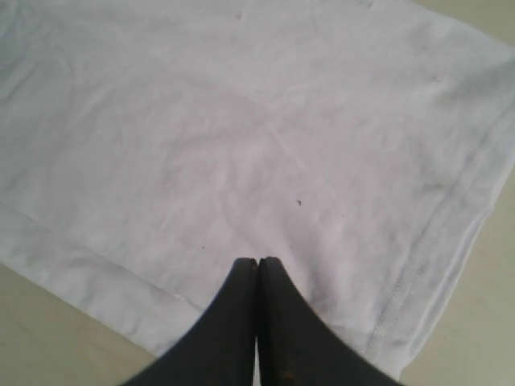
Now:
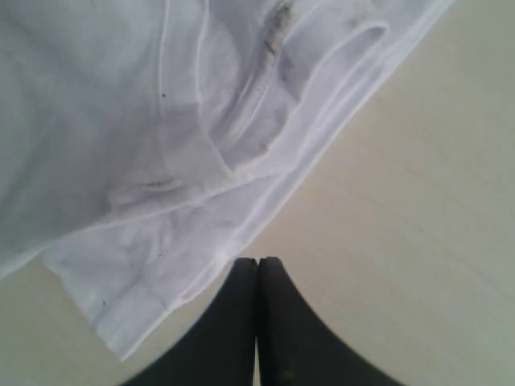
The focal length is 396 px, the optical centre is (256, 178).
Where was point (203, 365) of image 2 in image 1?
on the gripper
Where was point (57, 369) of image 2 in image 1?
out of view
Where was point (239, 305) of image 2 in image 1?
on the gripper
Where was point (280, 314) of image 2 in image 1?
on the gripper
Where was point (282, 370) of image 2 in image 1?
on the gripper
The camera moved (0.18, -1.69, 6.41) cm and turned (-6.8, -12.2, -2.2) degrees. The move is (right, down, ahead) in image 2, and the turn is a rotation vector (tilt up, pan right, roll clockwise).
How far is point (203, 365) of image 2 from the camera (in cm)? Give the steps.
Same point in image 1: it moves with the camera, so can't triangulate
Depth by eye ≈ 6.5 cm
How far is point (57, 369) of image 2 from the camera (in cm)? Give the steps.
Same point in image 1: out of view, so can't triangulate
Depth by eye ≈ 20.3 cm
